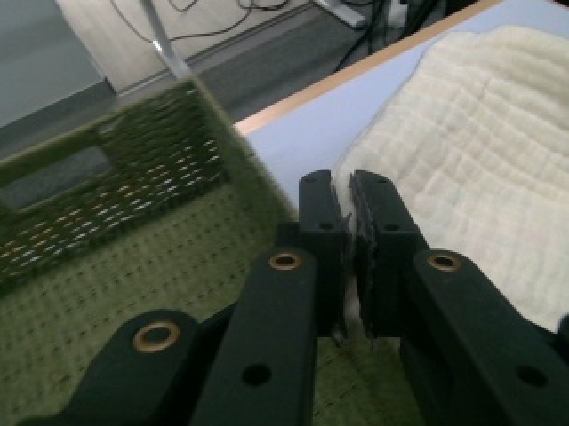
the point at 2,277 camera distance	35.9 centimeters
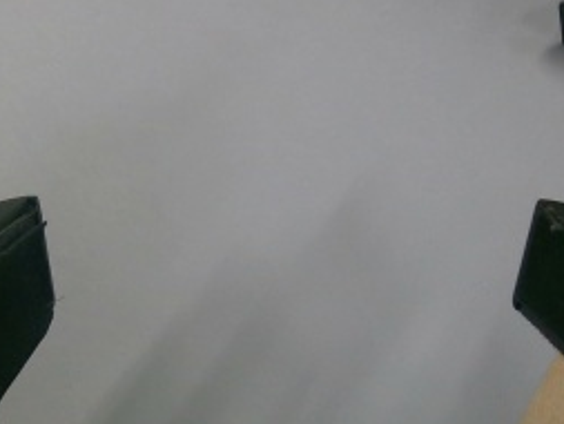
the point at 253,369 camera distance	13.8 centimeters
